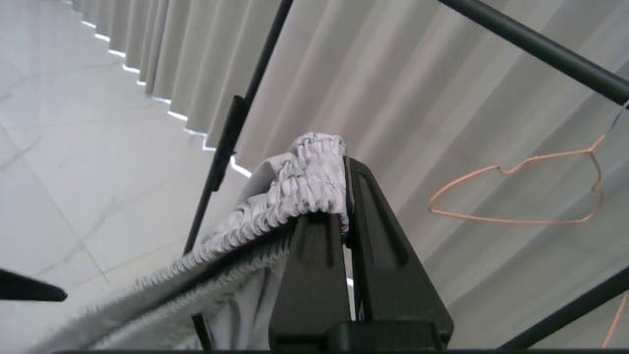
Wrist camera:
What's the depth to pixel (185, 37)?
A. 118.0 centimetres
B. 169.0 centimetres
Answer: B
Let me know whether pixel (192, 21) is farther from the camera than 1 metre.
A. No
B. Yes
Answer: B
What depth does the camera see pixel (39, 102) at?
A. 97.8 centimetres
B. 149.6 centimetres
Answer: B
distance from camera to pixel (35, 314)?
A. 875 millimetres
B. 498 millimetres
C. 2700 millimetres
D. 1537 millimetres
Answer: A
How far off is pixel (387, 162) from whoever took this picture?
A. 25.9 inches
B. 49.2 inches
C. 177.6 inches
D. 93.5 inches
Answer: B
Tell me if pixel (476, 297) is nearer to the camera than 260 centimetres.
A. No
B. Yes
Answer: B
